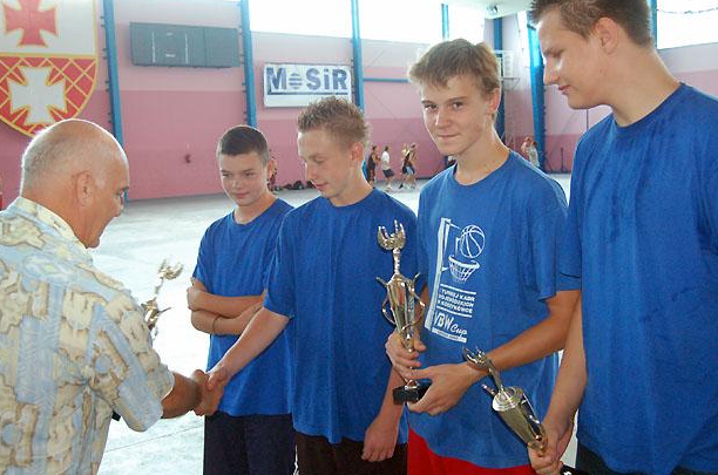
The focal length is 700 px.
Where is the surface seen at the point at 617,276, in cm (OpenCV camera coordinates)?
(58, 9, 157)

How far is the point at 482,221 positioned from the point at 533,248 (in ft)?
0.54

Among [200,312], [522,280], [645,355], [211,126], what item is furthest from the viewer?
[211,126]

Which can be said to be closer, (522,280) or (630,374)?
(630,374)

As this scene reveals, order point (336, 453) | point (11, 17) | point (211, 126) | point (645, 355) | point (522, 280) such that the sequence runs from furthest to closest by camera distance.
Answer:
point (211, 126)
point (11, 17)
point (336, 453)
point (522, 280)
point (645, 355)

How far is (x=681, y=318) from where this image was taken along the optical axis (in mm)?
1475

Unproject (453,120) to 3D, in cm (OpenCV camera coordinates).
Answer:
(29, -36, 214)

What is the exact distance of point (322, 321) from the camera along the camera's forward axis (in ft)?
8.12

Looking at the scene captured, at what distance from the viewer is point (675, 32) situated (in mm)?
22784

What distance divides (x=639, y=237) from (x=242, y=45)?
21197mm

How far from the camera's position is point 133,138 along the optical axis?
64.3 ft

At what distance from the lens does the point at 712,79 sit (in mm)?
22221

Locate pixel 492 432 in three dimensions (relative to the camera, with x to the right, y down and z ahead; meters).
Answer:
(0.38, 0.56, 2.03)

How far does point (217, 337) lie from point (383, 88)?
22.9 meters

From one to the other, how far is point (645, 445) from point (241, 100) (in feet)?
69.1

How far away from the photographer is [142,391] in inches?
67.5

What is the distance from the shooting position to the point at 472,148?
2.12 m

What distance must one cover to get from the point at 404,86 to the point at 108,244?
15975mm

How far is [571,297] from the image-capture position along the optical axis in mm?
1873

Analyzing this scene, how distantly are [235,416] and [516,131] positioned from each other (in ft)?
86.2

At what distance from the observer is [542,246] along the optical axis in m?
1.92

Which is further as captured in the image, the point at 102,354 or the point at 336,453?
the point at 336,453

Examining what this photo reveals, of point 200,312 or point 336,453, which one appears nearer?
point 336,453
